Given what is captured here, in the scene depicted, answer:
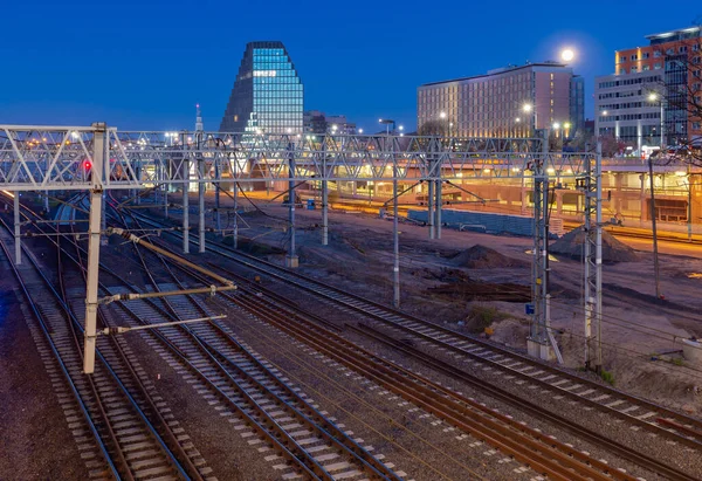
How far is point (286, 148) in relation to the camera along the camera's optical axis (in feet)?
80.0

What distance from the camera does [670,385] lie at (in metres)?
16.0

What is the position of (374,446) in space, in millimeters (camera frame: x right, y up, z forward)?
(448, -3847, 12953)

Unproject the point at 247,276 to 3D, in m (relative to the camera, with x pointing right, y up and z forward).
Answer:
(-4.83, -1.69, 32.38)

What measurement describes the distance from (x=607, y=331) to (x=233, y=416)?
12225mm

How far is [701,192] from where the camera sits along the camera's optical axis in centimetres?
4950

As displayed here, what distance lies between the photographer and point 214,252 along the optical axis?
41.2 m

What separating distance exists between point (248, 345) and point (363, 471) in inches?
349

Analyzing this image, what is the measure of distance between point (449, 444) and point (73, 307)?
58.1 feet

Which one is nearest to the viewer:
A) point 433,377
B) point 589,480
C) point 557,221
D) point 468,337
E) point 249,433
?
point 589,480

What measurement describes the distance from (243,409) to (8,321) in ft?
42.0

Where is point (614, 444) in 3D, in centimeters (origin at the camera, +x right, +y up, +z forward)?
(483, -372, 1269)

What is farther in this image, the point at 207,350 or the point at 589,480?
the point at 207,350

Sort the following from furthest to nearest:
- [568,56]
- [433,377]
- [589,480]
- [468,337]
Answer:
1. [568,56]
2. [468,337]
3. [433,377]
4. [589,480]

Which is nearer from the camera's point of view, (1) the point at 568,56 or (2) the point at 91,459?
(2) the point at 91,459

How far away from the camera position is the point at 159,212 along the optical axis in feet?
238

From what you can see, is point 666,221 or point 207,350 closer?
point 207,350

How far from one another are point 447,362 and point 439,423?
4230mm

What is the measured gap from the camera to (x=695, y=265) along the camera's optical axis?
3547 centimetres

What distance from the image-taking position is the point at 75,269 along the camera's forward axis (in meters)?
34.9

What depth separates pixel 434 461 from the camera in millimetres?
12273

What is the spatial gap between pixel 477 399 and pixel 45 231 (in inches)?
1589

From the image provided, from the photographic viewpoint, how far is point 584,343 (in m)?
19.3
